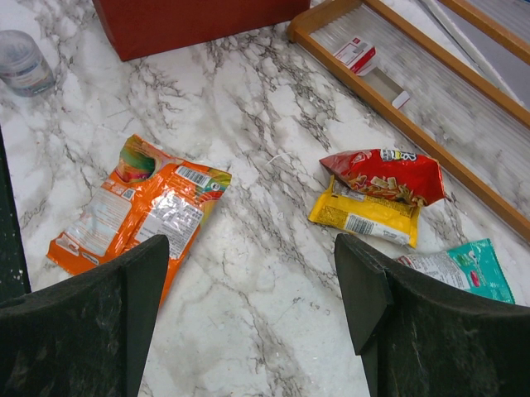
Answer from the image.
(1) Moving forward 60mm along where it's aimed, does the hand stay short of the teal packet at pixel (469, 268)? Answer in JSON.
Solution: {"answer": true}
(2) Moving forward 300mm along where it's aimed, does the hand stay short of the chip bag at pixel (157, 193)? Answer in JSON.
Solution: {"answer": false}
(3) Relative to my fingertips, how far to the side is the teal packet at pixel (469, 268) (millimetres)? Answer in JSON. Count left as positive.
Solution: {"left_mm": -237}
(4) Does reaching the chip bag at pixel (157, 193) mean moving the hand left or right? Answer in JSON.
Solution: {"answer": "left"}
